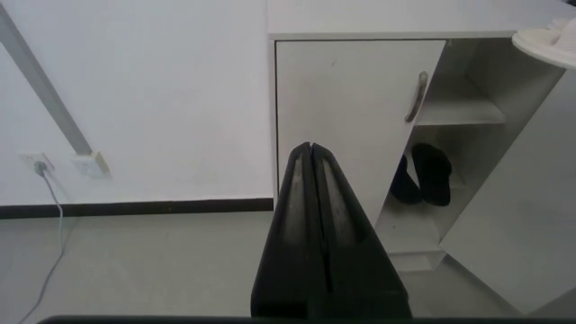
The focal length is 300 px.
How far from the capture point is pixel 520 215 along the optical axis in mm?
608

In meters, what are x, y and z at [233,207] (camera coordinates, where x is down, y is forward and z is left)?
(0.150, 1.047, 0.188)

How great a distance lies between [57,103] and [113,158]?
208 mm

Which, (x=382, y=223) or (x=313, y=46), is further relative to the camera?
(x=382, y=223)

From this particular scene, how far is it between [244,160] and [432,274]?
69.4 cm

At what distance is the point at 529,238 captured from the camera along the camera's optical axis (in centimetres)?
60.9

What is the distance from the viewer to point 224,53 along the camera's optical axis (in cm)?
66.9

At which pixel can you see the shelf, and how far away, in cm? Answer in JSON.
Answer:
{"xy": [459, 112], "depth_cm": 60.0}

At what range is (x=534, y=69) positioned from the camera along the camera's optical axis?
53.1 cm

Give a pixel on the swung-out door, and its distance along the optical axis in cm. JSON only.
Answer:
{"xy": [522, 207], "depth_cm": 59.8}

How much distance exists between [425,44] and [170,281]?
2.973 feet

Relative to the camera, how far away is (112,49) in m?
0.65

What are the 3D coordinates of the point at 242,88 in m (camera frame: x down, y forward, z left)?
(-0.189, 0.734, 0.110)

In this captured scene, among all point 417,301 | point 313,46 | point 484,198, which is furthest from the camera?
point 417,301

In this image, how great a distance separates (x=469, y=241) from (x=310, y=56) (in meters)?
0.65

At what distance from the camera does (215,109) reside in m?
0.77

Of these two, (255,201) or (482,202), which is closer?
(482,202)

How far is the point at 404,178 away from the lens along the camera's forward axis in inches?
28.89

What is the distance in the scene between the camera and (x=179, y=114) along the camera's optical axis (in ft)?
2.55
